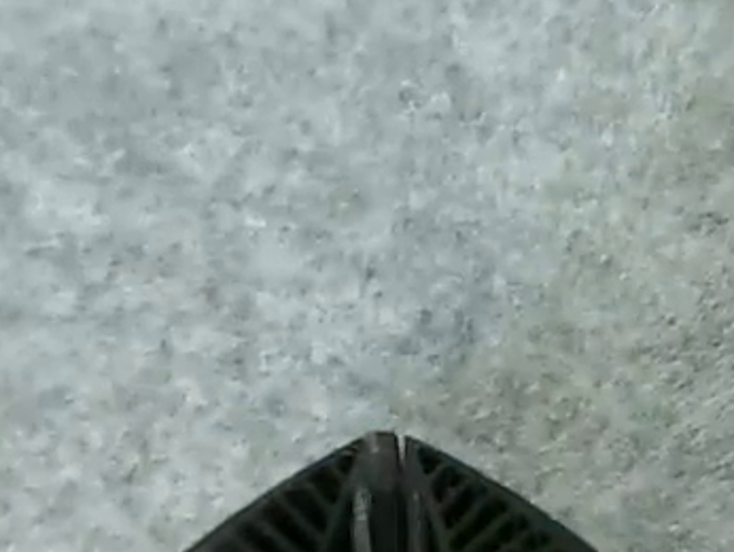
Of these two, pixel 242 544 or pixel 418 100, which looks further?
pixel 418 100

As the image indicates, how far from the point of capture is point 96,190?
13.0 cm

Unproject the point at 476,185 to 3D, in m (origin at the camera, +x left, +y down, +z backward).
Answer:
(-0.015, -0.013, -0.135)

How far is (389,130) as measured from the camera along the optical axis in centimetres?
13.3

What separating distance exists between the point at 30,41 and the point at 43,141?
1.2 centimetres

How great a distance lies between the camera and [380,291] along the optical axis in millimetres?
135

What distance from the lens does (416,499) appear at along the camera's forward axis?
11.6 centimetres

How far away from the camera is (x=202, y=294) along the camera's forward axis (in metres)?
0.133

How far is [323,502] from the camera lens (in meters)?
0.115

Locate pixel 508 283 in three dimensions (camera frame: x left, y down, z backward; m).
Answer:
(-0.020, 0.001, -0.137)

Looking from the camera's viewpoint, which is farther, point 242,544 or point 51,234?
point 51,234

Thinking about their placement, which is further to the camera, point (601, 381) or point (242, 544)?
point (601, 381)

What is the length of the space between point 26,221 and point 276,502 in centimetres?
5.0

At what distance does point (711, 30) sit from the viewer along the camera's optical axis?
0.135 m

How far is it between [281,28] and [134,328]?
0.146 ft

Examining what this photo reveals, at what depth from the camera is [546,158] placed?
0.444 ft

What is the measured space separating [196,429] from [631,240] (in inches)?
2.66

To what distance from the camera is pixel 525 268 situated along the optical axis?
13.7 cm

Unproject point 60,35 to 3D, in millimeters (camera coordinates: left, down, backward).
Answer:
(39, -30, -127)

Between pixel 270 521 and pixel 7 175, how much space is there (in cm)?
5.7
